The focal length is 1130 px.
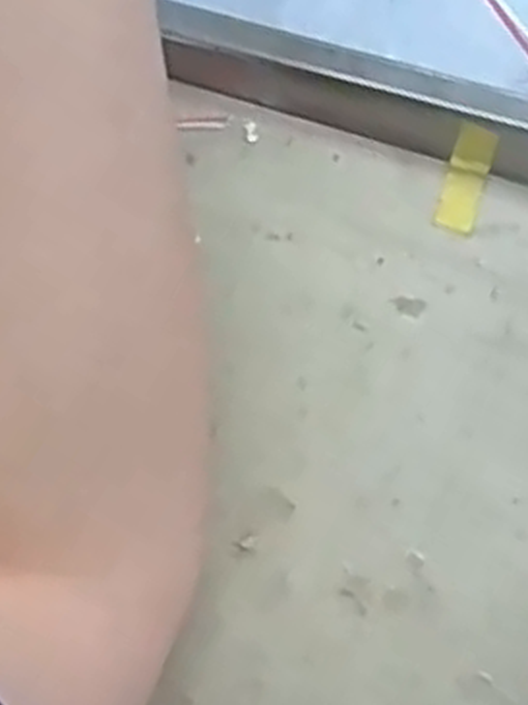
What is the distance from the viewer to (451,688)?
0.311 meters

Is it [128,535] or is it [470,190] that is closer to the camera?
[128,535]

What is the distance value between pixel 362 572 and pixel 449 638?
0.029 metres

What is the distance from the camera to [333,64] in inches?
13.16

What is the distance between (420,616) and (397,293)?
9.1 centimetres

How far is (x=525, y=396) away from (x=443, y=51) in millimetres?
113

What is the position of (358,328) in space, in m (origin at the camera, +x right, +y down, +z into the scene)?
(0.028, -0.007, 0.333)

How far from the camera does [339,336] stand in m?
0.333

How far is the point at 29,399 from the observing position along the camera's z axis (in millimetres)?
244

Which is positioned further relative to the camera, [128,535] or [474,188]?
[474,188]

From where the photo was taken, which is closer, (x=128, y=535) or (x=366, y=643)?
(x=128, y=535)

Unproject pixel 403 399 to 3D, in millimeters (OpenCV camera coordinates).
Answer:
(41, 13, 329)

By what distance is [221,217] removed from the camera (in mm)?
343

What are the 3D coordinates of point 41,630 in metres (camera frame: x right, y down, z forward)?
(-0.048, 0.060, 0.257)

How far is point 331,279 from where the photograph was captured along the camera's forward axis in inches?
13.27

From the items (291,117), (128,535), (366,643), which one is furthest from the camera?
(291,117)

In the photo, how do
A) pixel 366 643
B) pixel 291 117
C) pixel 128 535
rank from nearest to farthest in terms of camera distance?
pixel 128 535
pixel 366 643
pixel 291 117

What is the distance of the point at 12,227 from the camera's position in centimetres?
22.5

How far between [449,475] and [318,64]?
12.7 centimetres

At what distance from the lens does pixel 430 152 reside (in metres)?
0.340

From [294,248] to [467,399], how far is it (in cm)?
6.8

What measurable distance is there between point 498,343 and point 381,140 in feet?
0.237

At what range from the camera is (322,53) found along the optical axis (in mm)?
335
